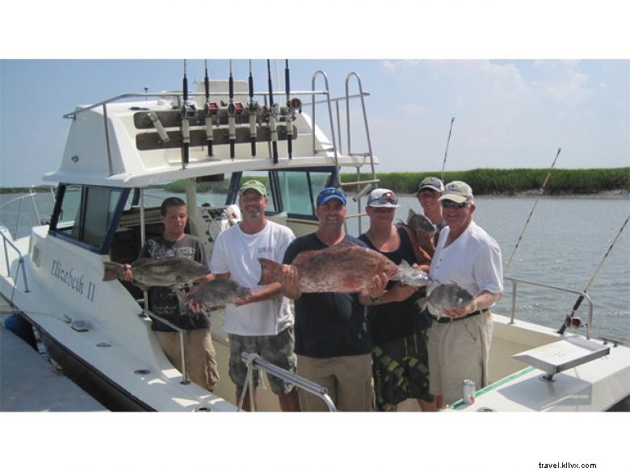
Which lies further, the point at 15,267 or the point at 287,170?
the point at 15,267

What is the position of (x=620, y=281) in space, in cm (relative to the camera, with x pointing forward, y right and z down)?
(1160, 661, 100)

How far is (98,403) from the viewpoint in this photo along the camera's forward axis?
5.11 metres

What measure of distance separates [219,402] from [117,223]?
2.21 metres

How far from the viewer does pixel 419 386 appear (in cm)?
387

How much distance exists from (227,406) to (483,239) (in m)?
2.17

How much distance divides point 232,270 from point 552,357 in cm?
229

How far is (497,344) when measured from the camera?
213 inches

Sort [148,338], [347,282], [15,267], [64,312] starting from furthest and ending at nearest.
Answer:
1. [15,267]
2. [64,312]
3. [148,338]
4. [347,282]

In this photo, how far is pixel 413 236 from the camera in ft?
12.5

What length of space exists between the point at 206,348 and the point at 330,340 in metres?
1.41

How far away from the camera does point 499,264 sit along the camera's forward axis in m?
3.45

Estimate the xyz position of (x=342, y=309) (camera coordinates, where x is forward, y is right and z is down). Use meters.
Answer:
(3.47, 0.18, 0.48)

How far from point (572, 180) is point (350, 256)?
19.4 m

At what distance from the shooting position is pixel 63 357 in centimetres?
584

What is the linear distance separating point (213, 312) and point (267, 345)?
2361 mm

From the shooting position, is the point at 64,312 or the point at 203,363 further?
the point at 64,312

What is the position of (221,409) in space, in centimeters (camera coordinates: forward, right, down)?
(390, -68, 126)

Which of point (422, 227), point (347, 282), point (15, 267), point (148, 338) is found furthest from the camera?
point (15, 267)

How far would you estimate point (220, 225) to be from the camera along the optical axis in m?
6.14

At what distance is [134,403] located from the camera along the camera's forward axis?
15.0ft

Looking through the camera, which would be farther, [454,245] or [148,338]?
[148,338]

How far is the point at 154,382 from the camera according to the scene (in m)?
4.37
